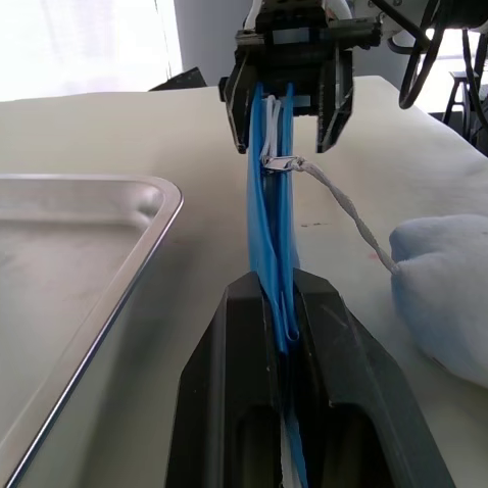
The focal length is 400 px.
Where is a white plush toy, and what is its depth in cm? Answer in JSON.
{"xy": [477, 291], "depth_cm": 12.7}
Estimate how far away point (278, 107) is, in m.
0.14
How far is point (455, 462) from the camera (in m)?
0.12
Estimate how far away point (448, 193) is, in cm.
28.1
